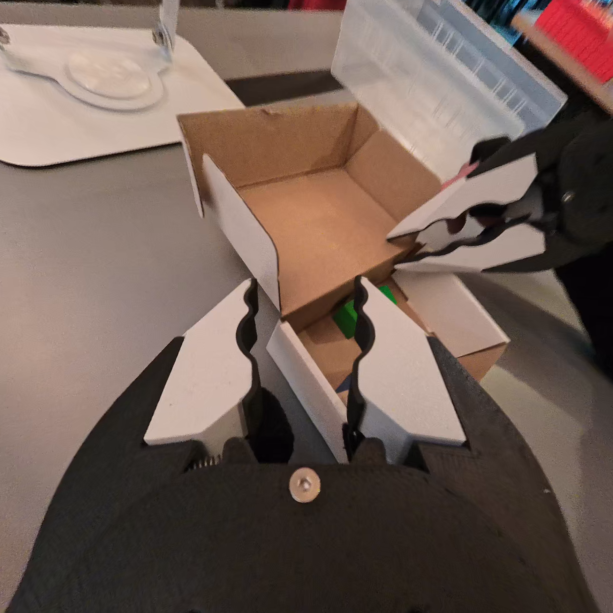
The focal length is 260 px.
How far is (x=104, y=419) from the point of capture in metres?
0.065

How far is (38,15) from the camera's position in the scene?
0.831ft

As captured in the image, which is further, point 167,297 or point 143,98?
point 143,98

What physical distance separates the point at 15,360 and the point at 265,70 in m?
0.412

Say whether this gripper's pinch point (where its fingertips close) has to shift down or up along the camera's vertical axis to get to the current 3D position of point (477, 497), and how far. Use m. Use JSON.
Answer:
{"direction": "down", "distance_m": 0.053}

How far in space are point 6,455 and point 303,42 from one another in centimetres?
58.4

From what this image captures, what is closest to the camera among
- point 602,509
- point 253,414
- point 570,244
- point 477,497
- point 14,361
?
point 477,497

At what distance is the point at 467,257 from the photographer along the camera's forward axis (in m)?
0.196

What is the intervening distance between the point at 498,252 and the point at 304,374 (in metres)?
0.169

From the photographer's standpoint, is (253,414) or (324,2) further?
(324,2)

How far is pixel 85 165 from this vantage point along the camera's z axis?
0.680 feet

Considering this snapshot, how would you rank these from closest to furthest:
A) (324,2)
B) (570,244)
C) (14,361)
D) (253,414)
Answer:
(253,414)
(14,361)
(570,244)
(324,2)

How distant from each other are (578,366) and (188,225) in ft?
1.497

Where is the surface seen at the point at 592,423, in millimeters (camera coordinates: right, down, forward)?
(308, 126, 277)

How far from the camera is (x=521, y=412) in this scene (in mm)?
251

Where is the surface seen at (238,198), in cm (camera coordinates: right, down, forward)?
(-3.5, -5.6, 13.4)

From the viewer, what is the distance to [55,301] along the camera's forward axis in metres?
0.164

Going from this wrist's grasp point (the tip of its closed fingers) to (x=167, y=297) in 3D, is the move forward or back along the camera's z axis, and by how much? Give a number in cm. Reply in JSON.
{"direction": "forward", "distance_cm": 3.6}

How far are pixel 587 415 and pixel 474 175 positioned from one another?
29.9cm

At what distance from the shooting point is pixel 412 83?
325 mm

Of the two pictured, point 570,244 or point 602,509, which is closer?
point 570,244

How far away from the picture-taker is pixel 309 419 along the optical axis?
185 mm

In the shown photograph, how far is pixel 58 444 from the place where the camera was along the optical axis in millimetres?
138

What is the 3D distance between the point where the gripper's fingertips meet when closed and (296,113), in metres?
0.127

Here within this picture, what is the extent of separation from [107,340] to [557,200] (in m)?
0.312

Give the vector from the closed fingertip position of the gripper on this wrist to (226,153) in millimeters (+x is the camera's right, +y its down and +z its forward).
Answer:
(-54, -87, 21)

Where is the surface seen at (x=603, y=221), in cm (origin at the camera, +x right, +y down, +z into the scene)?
(19.6, -5.6, 16.9)
